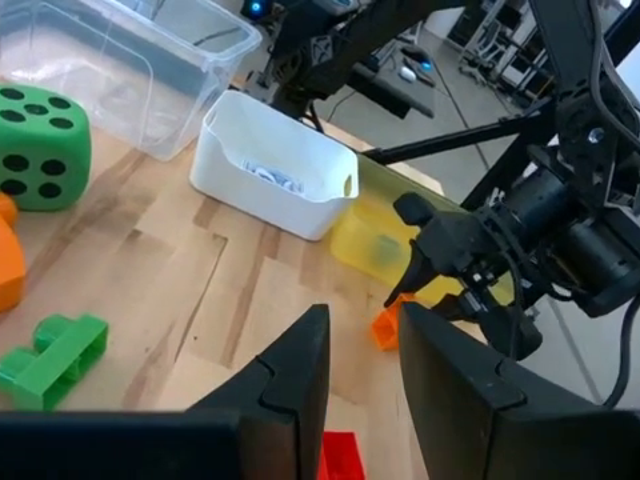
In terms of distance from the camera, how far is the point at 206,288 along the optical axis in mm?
411

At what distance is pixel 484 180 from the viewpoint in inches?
28.57

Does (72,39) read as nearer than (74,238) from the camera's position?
No

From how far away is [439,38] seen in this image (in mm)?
5442

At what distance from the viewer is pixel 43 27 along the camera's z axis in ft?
1.436

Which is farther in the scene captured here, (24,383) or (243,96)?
(243,96)

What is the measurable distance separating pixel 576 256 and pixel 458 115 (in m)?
4.324

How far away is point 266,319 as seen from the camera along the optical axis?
1.371ft

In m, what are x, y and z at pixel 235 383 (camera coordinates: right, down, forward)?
(-0.013, 0.022, 0.066)

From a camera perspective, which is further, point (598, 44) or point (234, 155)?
point (234, 155)

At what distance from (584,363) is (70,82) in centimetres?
280.8

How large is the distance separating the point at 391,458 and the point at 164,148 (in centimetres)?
40.9

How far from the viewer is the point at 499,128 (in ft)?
2.209

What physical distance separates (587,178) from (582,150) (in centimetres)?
2.3

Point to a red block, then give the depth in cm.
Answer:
(344,458), 31.1 cm

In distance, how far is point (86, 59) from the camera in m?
0.452

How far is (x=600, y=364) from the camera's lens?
2.494m

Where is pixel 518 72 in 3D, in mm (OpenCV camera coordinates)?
(2384, -2012, 5135)
